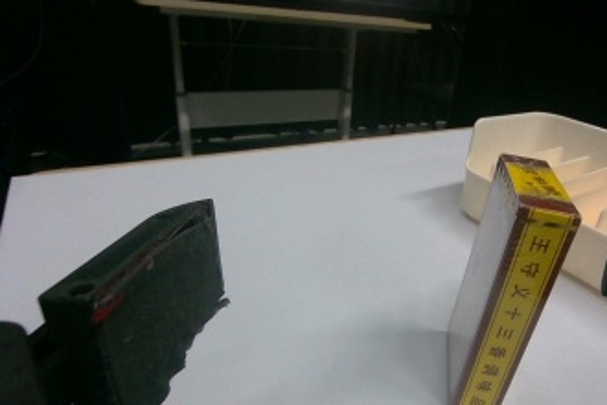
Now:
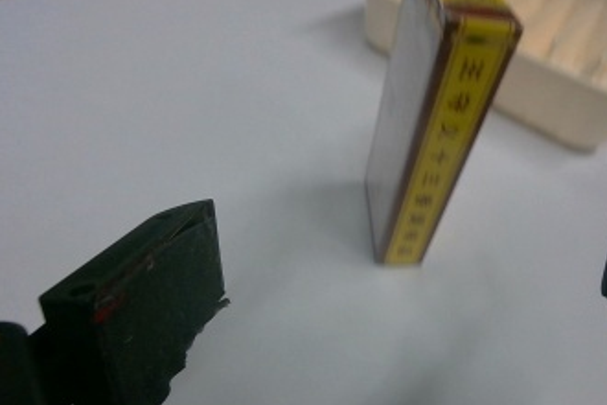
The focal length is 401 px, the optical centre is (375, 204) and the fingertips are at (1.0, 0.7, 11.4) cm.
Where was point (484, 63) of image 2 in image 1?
[550, 241]
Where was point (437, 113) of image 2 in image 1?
[511, 275]
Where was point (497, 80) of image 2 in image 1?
[562, 255]
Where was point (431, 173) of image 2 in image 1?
[505, 328]
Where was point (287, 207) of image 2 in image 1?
[373, 344]
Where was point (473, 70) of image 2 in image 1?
[541, 246]
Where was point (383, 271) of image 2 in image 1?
out of view
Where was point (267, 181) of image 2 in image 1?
[359, 318]
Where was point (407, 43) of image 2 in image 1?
[491, 219]
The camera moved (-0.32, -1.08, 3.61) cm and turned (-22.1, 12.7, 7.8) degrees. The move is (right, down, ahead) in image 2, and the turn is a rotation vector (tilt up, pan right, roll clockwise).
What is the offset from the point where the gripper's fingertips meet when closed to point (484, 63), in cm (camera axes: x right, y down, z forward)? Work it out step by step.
In image 1: (550, 241)
Lens distortion: small
Without the rotation = (550, 241) rotated by (22.1, -12.7, -7.8) degrees = (450, 67)
Parallax in x = 450 - 484 = -34 px
Pixels from centre = 450 - 375 = 75 px
Depth = (focal length * move right - pixels from centre * move ahead) / parallax = (401 * (-0.32) - 75 * 3.61) / (-34) = (-128.32 - 270.75) / (-34) = -399.07 / (-34) = 11.7 cm
Right of the camera = (x - centre x) * depth / focal length = (484 - 375) * 11.7 / 401 = 3.2 cm
Down from the camera = (y - centre y) * depth / focal length = (63 - 204) * 11.7 / 401 = -4.1 cm
Offset = (right, down, depth) - fingertips = (3.2, -4.1, 11.7) - (1.0, 0.7, 11.4) = (2.2, -4.8, 0.3) cm
If I closed now, would that point be between the fingertips? no
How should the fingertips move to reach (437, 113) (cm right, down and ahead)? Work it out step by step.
In image 1: (511, 275)
Lens distortion: small
Without the rotation = (511, 275) rotated by (22.1, -12.7, -7.8) degrees = (415, 106)
Parallax in x = 415 - 437 = -22 px
Pixels from centre = 415 - 375 = 40 px
Depth = (focal length * move right - pixels from centre * move ahead) / parallax = (401 * (-0.32) - 40 * 3.61) / (-22) = (-128.32 - 144.4) / (-22) = -272.72 / (-22) = 12.4 cm
Right of the camera = (x - centre x) * depth / focal length = (437 - 375) * 12.4 / 401 = 1.9 cm
Down from the camera = (y - centre y) * depth / focal length = (113 - 204) * 12.4 / 401 = -2.8 cm
Offset = (right, down, depth) - fingertips = (1.9, -2.8, 12.4) - (1.0, 0.7, 11.4) = (0.9, -3.5, 1.0) cm
If I closed now, would that point be between the fingertips? no
